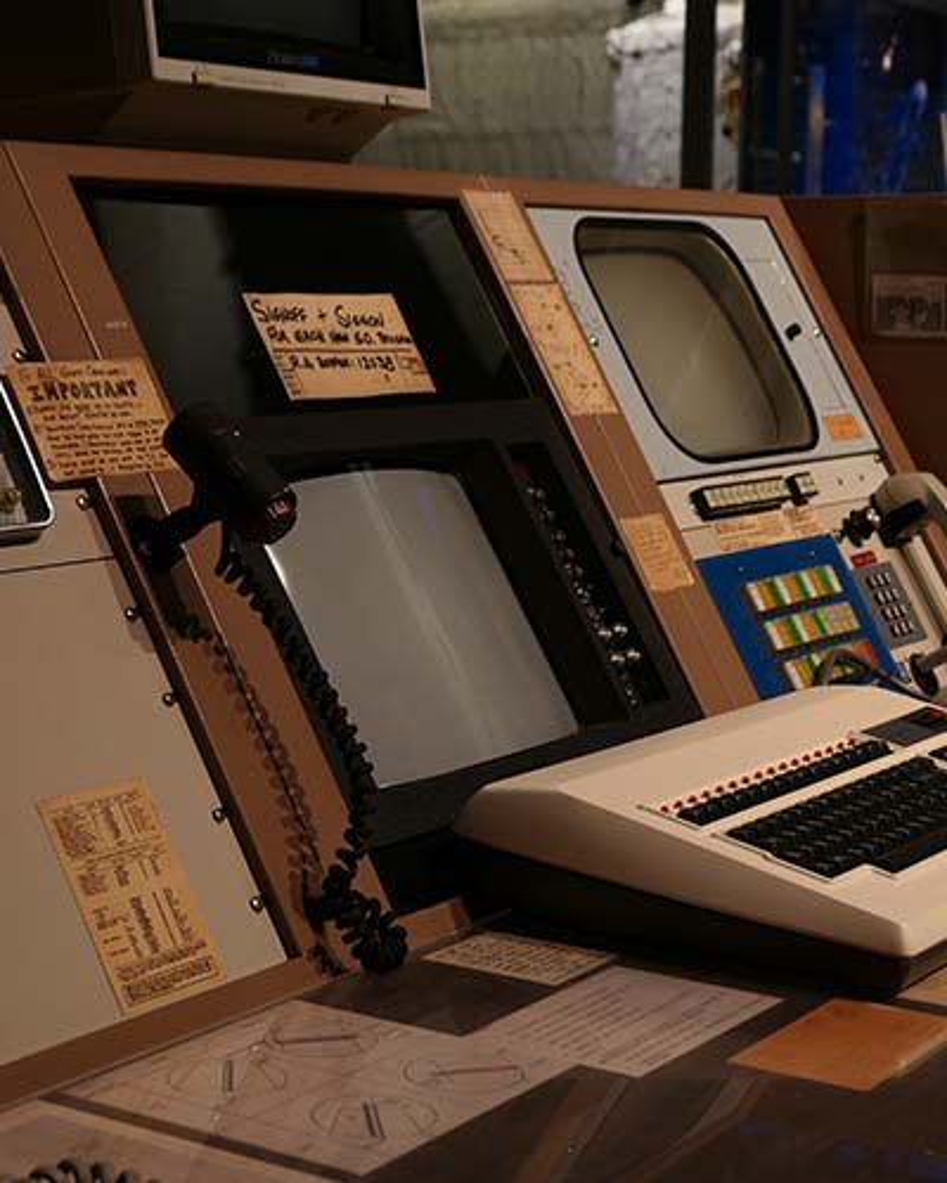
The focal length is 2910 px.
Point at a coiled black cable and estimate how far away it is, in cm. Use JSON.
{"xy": [327, 706], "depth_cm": 255.5}
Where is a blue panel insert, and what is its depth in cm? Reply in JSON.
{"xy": [754, 621], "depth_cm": 320.9}
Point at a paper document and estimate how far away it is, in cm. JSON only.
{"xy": [628, 1020], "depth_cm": 236.5}
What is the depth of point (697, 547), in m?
3.23
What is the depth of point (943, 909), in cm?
242.3
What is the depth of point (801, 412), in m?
3.64
